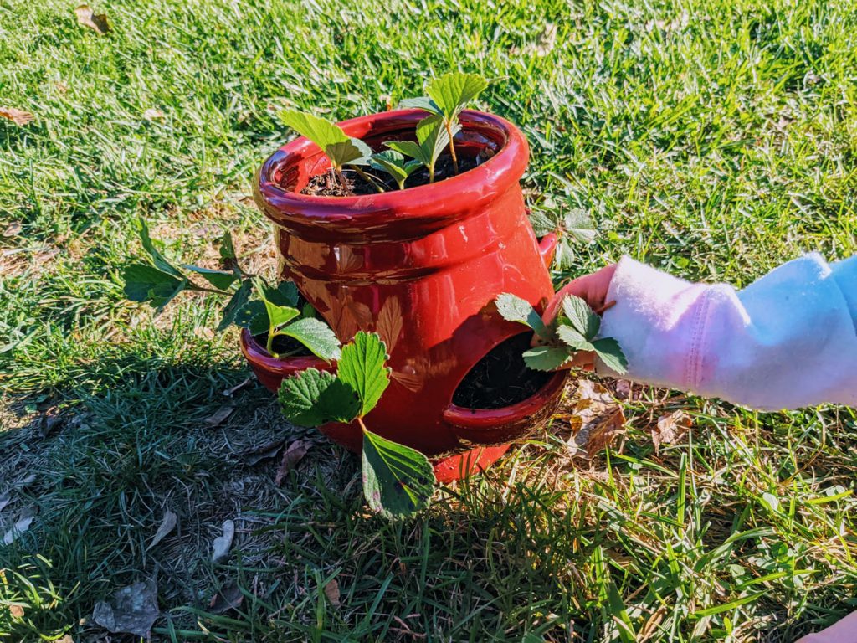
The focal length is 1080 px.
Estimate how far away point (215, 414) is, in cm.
94.3
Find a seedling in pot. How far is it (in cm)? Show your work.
Position in the image: (239, 292)
Edges: (131, 263), (338, 342)
Span in pixels = sqrt((338 - 131)^2 + (342 - 263)^2) = 222 px
Physical span ≈ 15.3 cm
Distance = focal length * physical span / span in pixels = 1080 * 15.3 / 222 = 74.4 cm
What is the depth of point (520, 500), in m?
0.805
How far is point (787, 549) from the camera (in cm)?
78.1
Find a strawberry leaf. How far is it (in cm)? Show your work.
Position in the image: (395, 477)
Edges: (363, 429), (418, 511)
Span in pixels = sqrt((418 - 363)^2 + (511 - 429)^2) = 99 px
Physical span ≈ 6.3 cm
Distance = focal length * physical span / span in pixels = 1080 * 6.3 / 99 = 68.7 cm
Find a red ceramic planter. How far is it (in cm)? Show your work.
Position in the image: (417, 282)
Edges: (360, 117), (478, 467)
Span in pixels = sqrt((478 - 360)^2 + (467 - 117)^2) = 369 px
Physical span ≈ 24.7 cm
Distance = focal length * physical span / span in pixels = 1080 * 24.7 / 369 = 72.3 cm
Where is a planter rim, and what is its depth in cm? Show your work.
Position in the image: (405, 199)
Edges: (256, 199), (526, 157)
Span in pixels = sqrt((526 - 256)^2 + (199 - 157)^2) = 273 px
Physical span ≈ 17.6 cm
Distance = focal length * physical span / span in pixels = 1080 * 17.6 / 273 = 69.6 cm
